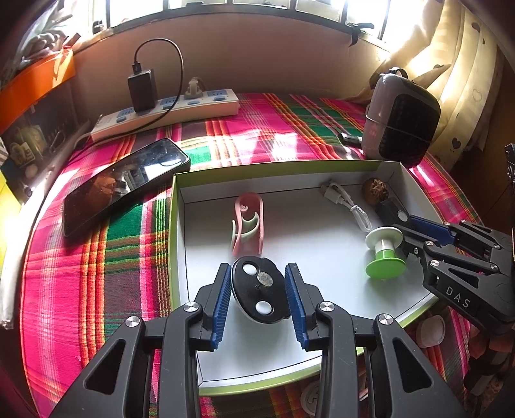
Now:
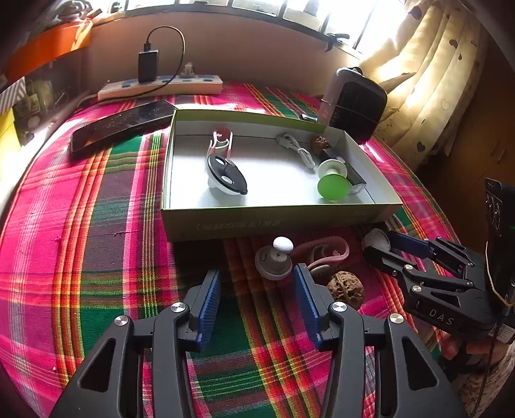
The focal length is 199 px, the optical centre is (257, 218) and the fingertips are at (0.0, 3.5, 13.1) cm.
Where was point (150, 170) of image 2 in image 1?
[158, 271]
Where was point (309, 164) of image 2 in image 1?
[364, 228]
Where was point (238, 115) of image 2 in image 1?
[266, 168]
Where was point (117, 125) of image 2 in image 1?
[110, 190]
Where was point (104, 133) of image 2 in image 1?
[96, 207]
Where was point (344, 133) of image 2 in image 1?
[400, 165]
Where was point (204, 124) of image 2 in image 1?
[221, 187]
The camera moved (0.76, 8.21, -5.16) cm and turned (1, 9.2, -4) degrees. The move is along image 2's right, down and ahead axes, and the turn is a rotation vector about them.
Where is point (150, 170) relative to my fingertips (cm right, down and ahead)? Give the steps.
In image 1: (158, 271)
Lens distortion: too large to triangulate
Depth by eye ~ 16.9 cm
Right of the camera ~ -10.4 cm
Down from the camera ~ -4.6 cm
From the fingertips = (right, down, depth) - fingertips = (-10.4, -4.6, 16.9) - (0.0, 3.5, 13.1) = (-10.4, -8.1, 3.8) cm
Would closing now pinch that exact spot? no
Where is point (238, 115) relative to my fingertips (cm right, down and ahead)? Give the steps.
In image 1: (266, 168)
Lens distortion: too large to triangulate
Depth by eye ~ 20.9 cm
Right of the camera ~ -2.2 cm
Down from the camera ~ -12.0 cm
From the fingertips = (right, down, depth) - fingertips = (-2.2, -12.0, 20.9) - (0.0, 3.5, 13.1) = (-2.2, -15.5, 7.8) cm
Would closing now pinch that exact spot? no
